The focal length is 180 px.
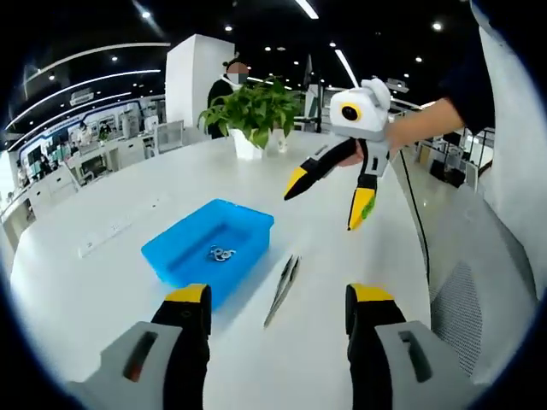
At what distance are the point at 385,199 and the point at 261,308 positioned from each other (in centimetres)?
44.5

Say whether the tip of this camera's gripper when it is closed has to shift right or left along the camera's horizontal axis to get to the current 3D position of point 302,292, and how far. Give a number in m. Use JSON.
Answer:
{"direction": "right", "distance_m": 0.029}

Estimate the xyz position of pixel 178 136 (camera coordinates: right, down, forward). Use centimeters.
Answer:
(-140.0, -98.5, 214.6)

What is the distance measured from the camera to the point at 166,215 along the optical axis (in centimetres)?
34.5

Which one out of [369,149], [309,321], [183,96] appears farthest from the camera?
[183,96]

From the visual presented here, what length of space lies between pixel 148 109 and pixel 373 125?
6.222m

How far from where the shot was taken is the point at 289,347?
0.481ft

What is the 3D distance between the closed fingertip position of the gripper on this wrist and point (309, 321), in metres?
0.102

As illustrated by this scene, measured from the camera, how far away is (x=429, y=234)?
4.972ft

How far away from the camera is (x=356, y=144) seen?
237mm

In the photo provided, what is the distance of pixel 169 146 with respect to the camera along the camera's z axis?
2.082 m

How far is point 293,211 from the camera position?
1.259ft

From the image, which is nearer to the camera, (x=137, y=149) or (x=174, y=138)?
(x=137, y=149)

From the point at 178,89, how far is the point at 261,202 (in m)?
3.406

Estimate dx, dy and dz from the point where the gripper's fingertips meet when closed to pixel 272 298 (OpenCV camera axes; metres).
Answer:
(-0.010, 0.056, 0.087)

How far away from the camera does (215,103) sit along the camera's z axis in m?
0.651

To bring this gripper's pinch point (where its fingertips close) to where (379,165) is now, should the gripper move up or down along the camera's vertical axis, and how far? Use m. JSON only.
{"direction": "up", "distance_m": 0.111}

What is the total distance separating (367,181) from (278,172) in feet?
1.380

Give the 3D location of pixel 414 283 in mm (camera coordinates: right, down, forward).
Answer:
(218, 123, 206)

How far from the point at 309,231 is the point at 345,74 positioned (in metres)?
5.473

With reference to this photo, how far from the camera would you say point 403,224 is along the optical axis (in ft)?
1.141

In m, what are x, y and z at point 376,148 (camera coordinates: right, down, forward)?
(0.131, -0.076, 0.203)

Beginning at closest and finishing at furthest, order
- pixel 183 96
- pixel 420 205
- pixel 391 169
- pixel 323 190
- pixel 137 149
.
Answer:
pixel 323 190 → pixel 391 169 → pixel 137 149 → pixel 420 205 → pixel 183 96

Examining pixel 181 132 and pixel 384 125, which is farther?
pixel 181 132

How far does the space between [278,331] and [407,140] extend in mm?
334

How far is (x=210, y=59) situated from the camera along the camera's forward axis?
229.5 centimetres

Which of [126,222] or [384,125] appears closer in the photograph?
[384,125]
